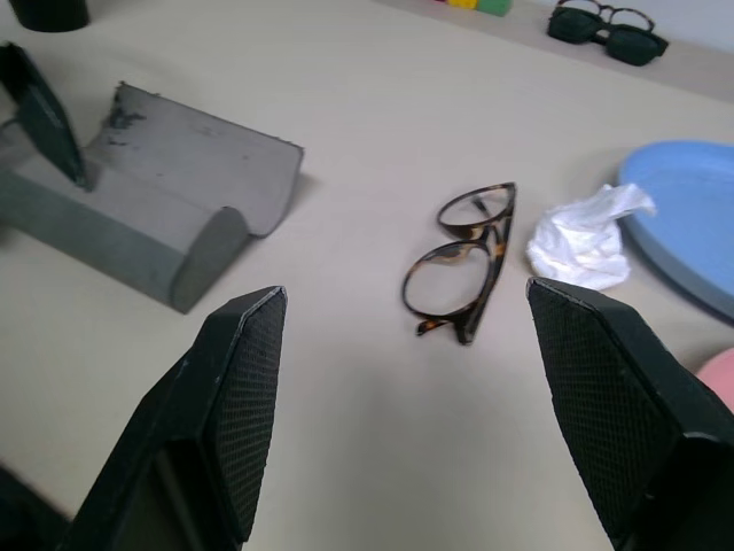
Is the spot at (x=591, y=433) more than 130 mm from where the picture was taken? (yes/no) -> no
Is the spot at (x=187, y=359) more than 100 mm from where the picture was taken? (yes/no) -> no
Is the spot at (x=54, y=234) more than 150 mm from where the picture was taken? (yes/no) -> yes
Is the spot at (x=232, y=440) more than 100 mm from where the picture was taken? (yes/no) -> no
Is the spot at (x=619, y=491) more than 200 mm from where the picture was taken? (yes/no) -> no
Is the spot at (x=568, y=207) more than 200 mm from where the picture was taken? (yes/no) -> yes
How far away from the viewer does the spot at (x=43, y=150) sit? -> 251 mm
